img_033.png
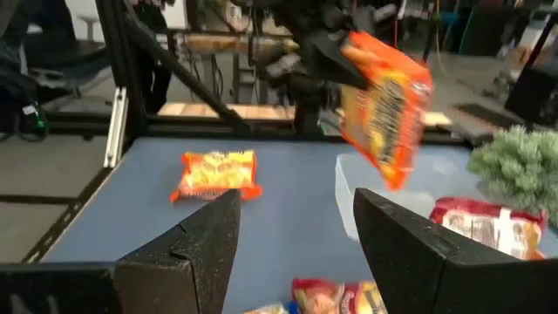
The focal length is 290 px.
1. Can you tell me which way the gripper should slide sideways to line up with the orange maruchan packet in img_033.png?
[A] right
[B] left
A
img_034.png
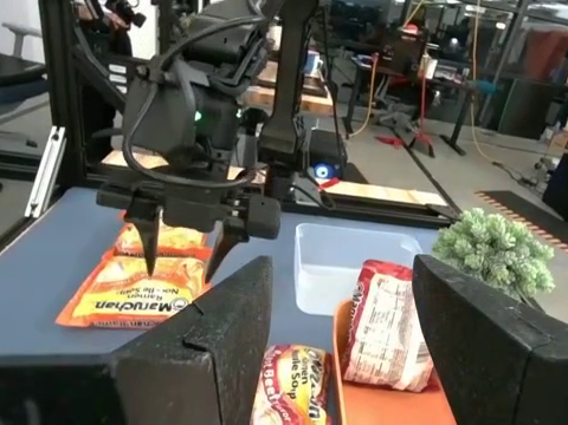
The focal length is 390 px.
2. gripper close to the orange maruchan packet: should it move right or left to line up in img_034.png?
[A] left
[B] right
A
